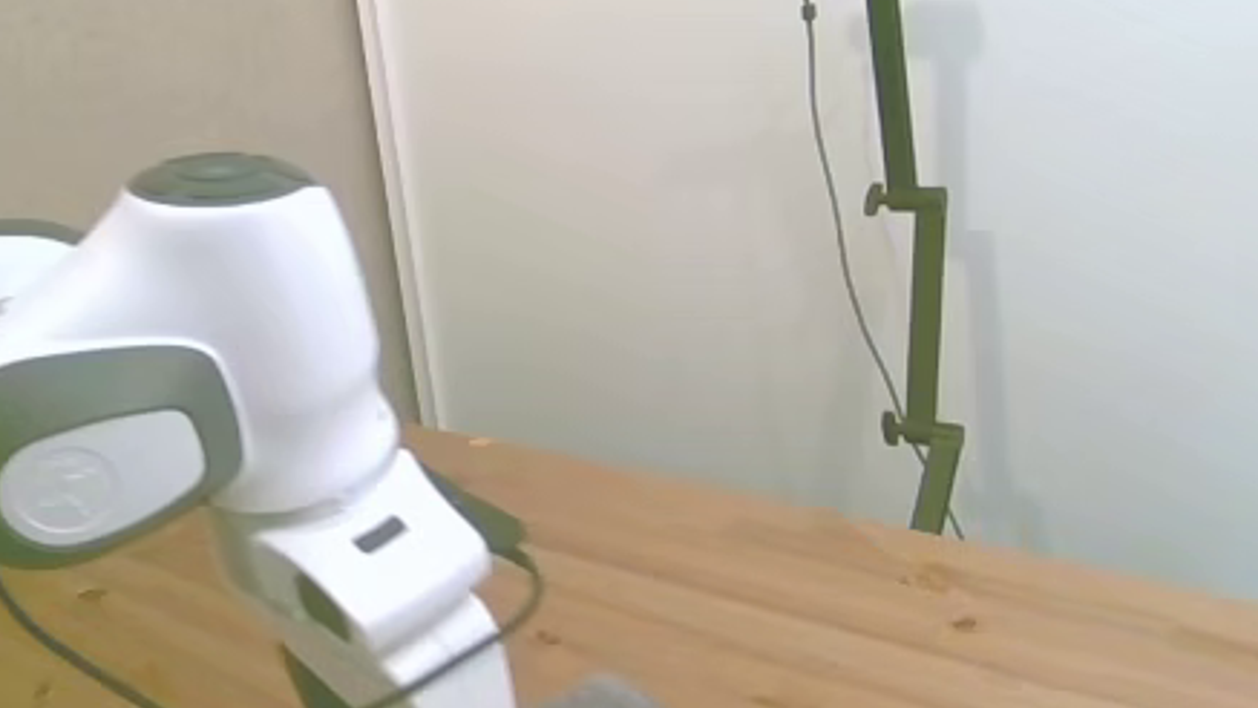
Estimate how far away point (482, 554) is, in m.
0.465
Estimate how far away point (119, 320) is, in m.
0.410
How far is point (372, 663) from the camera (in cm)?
48.4
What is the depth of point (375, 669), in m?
0.483
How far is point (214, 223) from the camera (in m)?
0.414
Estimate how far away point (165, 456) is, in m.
0.410
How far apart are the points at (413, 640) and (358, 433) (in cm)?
8.5
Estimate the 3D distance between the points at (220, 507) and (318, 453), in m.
0.053
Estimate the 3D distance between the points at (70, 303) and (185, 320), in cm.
4.1
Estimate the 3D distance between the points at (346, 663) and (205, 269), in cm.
20.3
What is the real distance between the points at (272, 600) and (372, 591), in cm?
13.6
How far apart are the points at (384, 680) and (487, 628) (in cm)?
5.4
